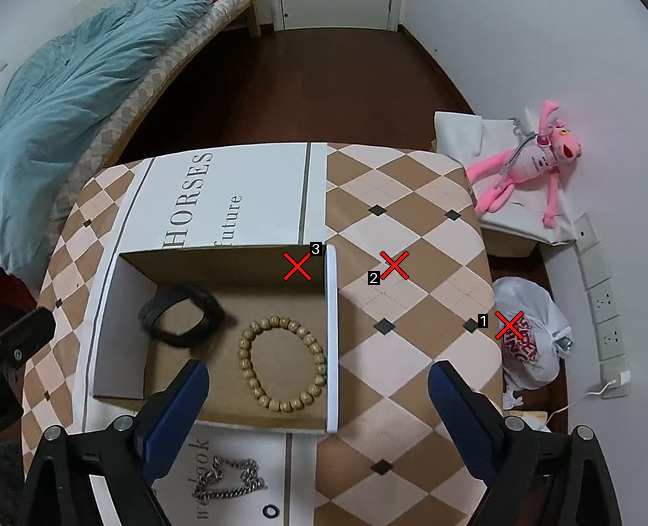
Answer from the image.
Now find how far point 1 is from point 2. 46 centimeters
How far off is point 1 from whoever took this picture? 53 centimeters
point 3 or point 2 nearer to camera point 3
